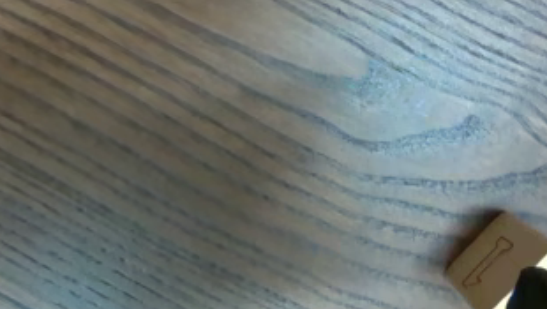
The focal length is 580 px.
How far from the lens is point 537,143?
7.37 inches

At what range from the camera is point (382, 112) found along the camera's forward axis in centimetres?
18.1

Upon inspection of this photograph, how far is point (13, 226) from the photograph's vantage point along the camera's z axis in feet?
0.59

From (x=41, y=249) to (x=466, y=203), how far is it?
136mm

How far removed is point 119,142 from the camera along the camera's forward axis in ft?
0.58

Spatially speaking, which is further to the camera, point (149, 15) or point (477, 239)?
point (477, 239)

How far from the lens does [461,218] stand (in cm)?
19.1

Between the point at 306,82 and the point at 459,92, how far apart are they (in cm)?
4.7

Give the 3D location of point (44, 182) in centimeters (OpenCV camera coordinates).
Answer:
(-7.3, 0.9, 17.6)

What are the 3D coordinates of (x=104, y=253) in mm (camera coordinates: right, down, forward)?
(-54, 32, 183)

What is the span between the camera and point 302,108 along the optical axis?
0.585 feet

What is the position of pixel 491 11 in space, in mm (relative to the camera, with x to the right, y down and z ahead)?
(65, -43, 177)

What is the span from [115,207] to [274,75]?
0.214ft

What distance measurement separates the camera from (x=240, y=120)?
0.582 ft

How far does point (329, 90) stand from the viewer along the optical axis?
17.8 cm

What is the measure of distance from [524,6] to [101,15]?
0.417 feet

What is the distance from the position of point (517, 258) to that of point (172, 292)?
10.3cm

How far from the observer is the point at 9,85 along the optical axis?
6.63 inches

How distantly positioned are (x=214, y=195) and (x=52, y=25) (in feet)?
0.24
